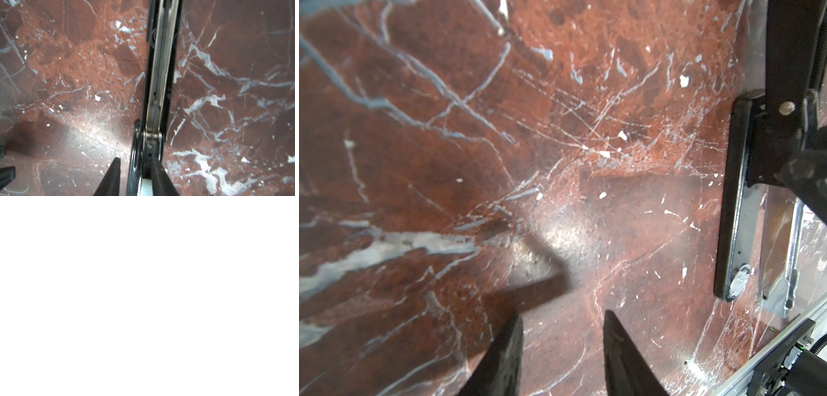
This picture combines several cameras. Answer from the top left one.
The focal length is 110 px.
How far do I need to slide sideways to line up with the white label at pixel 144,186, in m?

Right: 0.012m

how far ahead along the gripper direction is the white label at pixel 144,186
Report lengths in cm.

0.6cm

